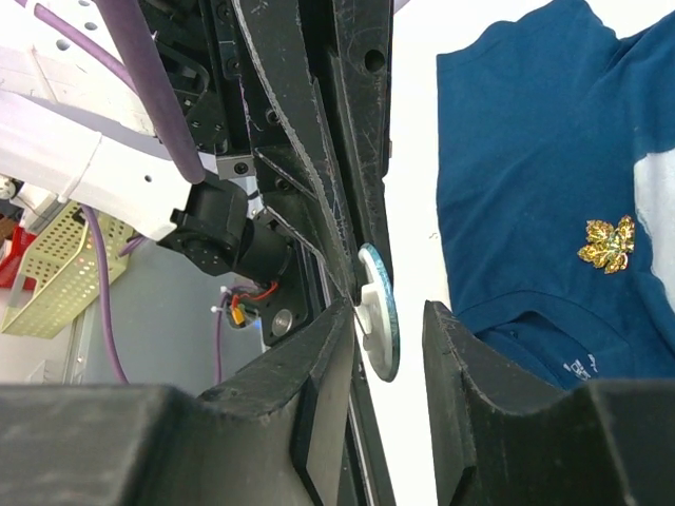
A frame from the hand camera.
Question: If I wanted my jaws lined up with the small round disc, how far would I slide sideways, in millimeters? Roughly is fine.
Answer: 2 mm to the left

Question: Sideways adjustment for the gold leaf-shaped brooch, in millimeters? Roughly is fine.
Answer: 153 mm to the right

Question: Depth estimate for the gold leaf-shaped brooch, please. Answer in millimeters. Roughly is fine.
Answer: 324 mm

